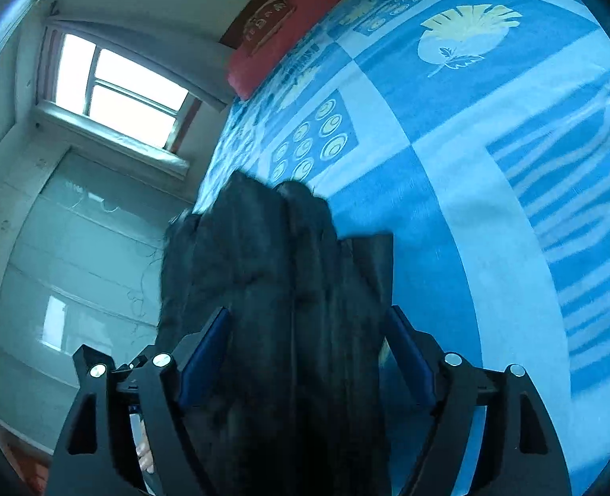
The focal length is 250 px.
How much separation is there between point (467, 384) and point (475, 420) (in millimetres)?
49

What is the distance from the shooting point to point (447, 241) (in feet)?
0.385

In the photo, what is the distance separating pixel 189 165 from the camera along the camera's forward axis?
6.265ft

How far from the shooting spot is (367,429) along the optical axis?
0.313 feet

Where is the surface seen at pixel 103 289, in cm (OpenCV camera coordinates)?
(-166.4, 33.5, 150.1)

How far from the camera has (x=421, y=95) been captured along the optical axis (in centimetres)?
16.2

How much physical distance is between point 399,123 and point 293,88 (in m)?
0.391

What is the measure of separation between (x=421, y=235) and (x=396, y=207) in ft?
0.097

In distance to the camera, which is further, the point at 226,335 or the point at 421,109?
the point at 421,109

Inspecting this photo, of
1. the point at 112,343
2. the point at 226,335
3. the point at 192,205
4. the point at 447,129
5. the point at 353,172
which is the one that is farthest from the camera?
the point at 192,205

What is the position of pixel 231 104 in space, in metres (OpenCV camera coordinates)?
(-0.497, -0.965, 1.408)

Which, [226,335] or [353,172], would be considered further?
[353,172]

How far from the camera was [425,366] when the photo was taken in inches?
2.65

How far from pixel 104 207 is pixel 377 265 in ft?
8.221

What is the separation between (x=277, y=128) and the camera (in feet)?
1.394

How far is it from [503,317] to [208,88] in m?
1.769

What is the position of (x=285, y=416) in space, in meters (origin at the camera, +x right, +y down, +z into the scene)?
(-0.009, 0.075, 0.092)

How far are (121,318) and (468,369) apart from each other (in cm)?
220.5

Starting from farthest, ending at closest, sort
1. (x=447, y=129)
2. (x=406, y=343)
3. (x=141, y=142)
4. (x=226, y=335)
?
(x=141, y=142) → (x=447, y=129) → (x=226, y=335) → (x=406, y=343)

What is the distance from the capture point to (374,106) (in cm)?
21.1

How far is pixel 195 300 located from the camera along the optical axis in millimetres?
127

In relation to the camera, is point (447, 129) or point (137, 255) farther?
point (137, 255)

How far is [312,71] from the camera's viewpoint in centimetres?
41.5
